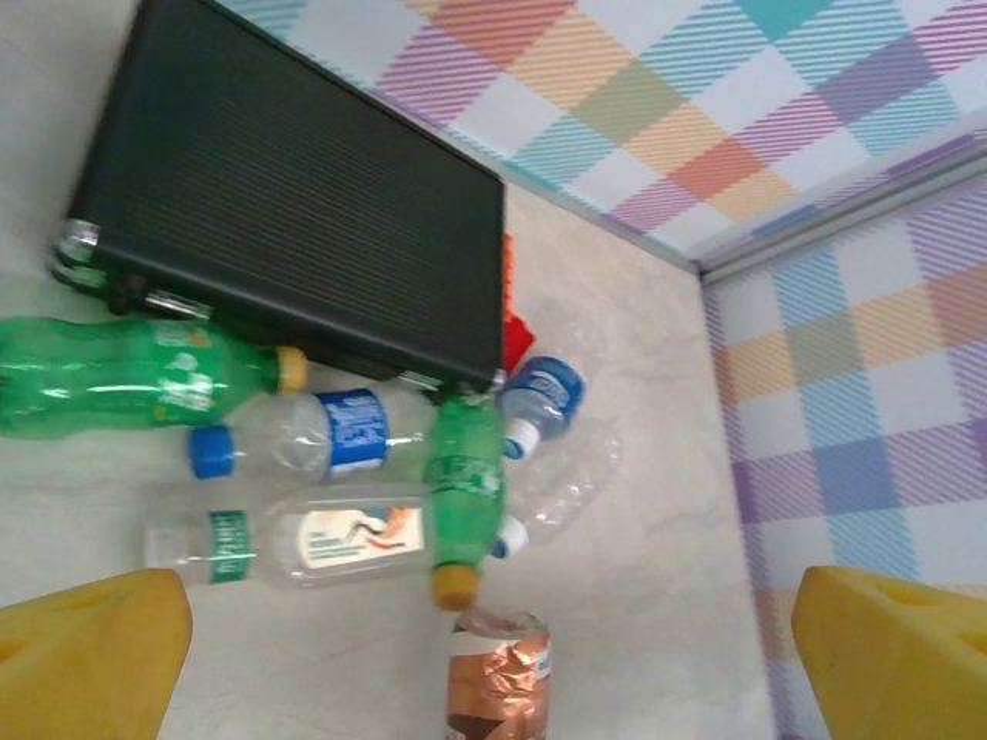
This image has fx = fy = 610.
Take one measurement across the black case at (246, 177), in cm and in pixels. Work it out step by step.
Actual span ≈ 29.4 cm
Endpoints: (95, 139), (502, 241)
Apparent span = √((502 − 95)² + (241 − 139)²) = 420 px
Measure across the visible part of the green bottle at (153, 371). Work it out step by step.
Actual span ≈ 5.6 cm
Endpoints: (153, 321), (153, 426)
Apparent span = 426 − 321 = 105 px
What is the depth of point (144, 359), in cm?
30.7
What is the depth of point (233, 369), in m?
0.347
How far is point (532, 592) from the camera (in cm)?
51.3
